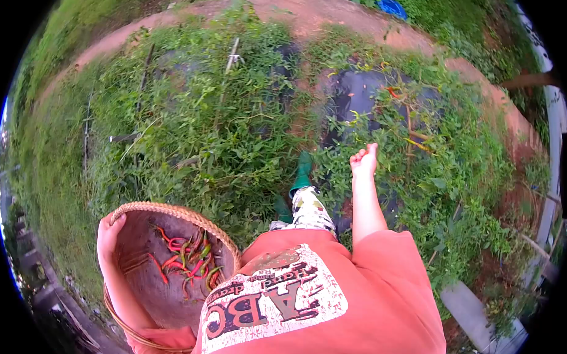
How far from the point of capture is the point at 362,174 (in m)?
0.46

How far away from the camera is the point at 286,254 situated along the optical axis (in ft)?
1.03

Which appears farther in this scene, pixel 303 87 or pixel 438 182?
pixel 303 87

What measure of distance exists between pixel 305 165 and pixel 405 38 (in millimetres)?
1285

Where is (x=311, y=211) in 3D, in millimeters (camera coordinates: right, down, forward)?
(105, 126, 689)

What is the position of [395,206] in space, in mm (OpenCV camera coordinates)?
(680, 178, 1002)

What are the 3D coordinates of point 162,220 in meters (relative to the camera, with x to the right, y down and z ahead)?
(-0.352, 0.125, 0.458)

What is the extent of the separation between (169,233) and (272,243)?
0.30 metres

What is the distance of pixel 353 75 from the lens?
0.95m

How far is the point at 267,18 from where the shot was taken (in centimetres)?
92.6

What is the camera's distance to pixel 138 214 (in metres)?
0.38

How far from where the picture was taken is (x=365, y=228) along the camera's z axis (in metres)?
0.39

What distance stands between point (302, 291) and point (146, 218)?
1.538ft

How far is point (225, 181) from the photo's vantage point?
0.64 meters

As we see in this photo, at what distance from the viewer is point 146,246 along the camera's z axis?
44.5 centimetres

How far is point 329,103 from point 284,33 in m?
0.56

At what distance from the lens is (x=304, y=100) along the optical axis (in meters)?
1.09

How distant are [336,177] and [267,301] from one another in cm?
66.6

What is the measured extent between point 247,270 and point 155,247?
39.8 cm
